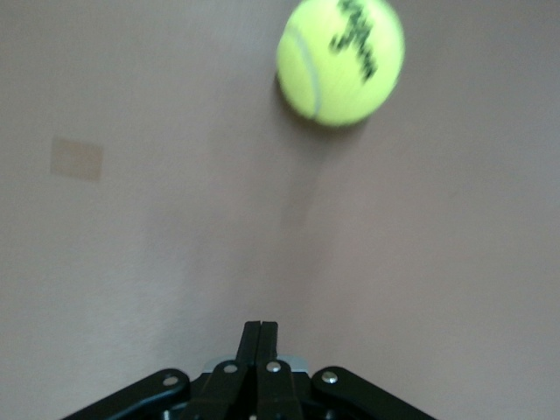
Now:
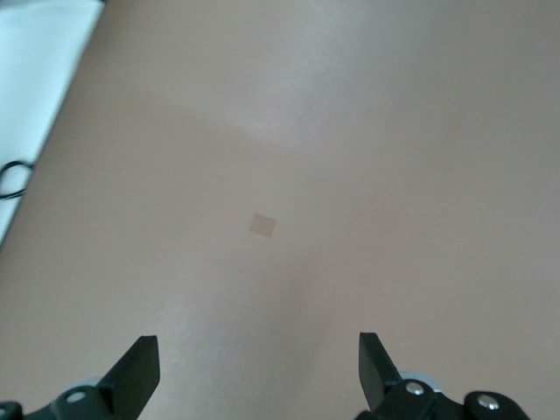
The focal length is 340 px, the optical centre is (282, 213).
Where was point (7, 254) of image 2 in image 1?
out of view
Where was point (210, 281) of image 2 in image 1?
out of view
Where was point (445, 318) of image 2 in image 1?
[439, 282]
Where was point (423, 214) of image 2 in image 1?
[390, 101]
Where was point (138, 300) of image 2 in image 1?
out of view
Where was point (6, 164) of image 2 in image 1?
out of view
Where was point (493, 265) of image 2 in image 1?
[515, 181]
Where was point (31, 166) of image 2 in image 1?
out of view
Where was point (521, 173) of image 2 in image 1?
out of view
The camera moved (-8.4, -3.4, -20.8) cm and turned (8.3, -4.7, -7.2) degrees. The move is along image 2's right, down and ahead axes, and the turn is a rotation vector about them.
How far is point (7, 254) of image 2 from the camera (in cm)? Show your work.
Same point in image 1: out of view, so can't triangulate
Depth ≈ 42.5 cm
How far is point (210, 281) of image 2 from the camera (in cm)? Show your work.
Same point in image 1: out of view, so can't triangulate
Depth ≈ 43.6 cm
